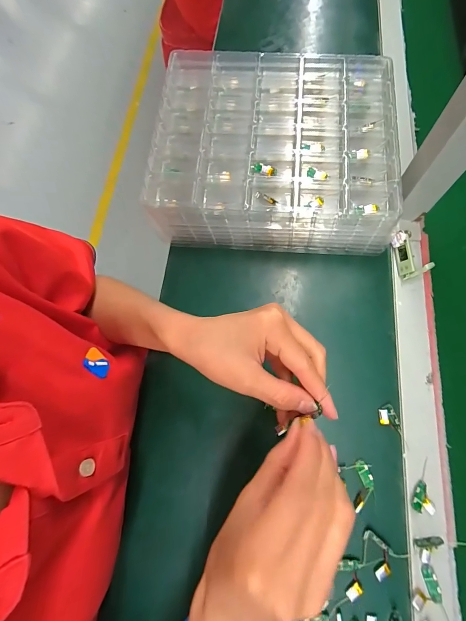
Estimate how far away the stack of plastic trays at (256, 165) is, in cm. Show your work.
Endpoints: (147, 160), (400, 158)
Actual size: about 34.2 cm
Size in pixels = sqrt((400 - 147)^2 + (160 - 158)^2) = 253 px
Focal length: about 320 px
Distance = focal length * actual size / size in pixels = 320 * 34.2 / 253 = 43.3 cm
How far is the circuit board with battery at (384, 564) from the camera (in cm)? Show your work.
Endpoints: (365, 529), (389, 576)
Actual size: about 5.2 cm
Size in pixels = sqrt((389 - 365)^2 + (576 - 529)^2) = 53 px
Distance = focal length * actual size / size in pixels = 320 * 5.2 / 53 = 31.4 cm
